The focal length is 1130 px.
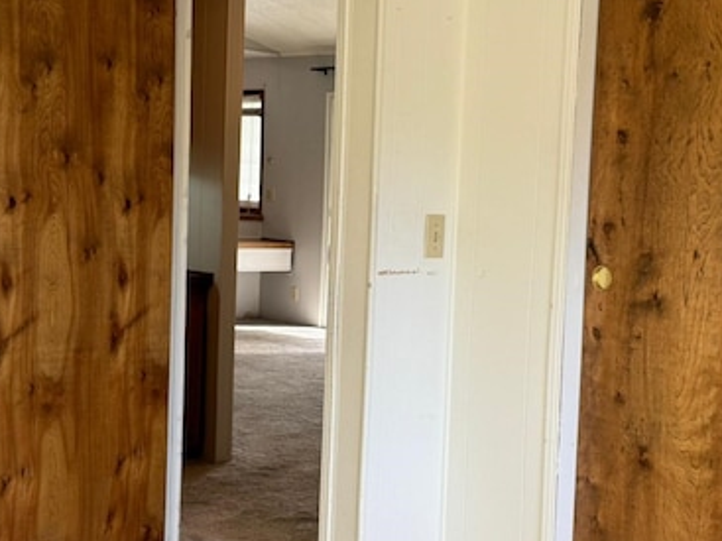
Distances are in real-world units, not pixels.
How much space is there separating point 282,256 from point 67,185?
5923 mm

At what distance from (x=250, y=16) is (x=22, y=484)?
5.65 metres

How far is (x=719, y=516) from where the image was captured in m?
2.36

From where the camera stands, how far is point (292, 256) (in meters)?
8.97

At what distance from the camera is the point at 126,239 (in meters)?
3.14

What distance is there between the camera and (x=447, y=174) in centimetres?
277

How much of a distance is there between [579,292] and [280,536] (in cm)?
155

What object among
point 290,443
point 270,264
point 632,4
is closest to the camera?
point 632,4

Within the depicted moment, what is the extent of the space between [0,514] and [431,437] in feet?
3.68

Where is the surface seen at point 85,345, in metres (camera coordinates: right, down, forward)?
(-0.74, 0.20, 3.08)

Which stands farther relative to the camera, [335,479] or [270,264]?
[270,264]

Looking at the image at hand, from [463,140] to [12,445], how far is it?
1.39m

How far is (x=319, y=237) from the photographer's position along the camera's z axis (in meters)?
8.77

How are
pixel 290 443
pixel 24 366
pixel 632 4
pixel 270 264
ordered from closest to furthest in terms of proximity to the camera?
1. pixel 632 4
2. pixel 24 366
3. pixel 290 443
4. pixel 270 264

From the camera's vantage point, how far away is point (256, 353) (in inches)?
290

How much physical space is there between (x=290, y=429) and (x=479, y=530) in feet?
8.42

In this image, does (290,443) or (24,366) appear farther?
(290,443)

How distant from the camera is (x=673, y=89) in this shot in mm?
2419

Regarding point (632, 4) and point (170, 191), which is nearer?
point (632, 4)

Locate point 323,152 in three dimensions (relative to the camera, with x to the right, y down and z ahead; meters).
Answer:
(-0.28, -0.91, 8.74)

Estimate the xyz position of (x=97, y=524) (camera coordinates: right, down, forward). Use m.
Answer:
(-0.72, 0.70, 3.15)

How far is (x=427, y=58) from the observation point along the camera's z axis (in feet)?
8.89

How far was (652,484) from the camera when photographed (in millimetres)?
2480
